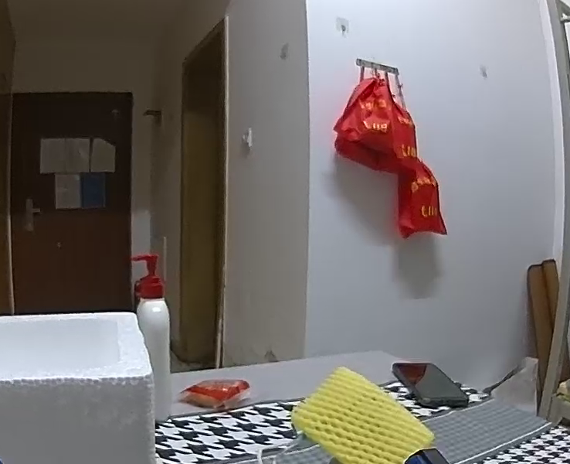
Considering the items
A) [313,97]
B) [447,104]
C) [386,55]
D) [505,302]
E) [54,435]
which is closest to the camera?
[54,435]

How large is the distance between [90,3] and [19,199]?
1708 millimetres

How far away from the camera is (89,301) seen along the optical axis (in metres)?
3.79

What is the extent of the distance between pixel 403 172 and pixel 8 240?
10.366 ft

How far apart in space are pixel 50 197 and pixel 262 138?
244.3 centimetres

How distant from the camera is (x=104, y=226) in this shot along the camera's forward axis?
3835mm

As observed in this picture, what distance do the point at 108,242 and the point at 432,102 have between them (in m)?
2.94

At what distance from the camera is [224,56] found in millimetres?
2356

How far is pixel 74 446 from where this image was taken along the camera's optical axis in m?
0.21

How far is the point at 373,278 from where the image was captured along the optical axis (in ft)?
5.85

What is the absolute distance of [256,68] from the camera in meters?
2.05

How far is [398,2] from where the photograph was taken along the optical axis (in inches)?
72.03

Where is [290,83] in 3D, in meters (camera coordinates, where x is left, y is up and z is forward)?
(-0.034, 0.571, 1.770)

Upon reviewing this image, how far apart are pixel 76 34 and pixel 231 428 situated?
401.6cm

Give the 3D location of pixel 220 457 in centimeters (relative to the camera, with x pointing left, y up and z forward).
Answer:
(6.2, -23.0, 44.7)

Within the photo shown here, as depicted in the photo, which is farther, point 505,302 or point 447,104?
point 505,302

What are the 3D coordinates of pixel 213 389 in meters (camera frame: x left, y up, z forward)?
(0.090, -0.201, 0.582)

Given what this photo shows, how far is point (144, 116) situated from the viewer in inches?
151.94

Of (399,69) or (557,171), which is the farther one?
(557,171)

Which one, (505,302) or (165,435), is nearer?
(165,435)

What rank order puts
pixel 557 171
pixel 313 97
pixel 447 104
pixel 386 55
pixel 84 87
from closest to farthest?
pixel 313 97
pixel 386 55
pixel 447 104
pixel 557 171
pixel 84 87

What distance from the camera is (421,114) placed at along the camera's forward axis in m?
1.88

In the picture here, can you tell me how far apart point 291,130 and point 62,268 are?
2755 mm
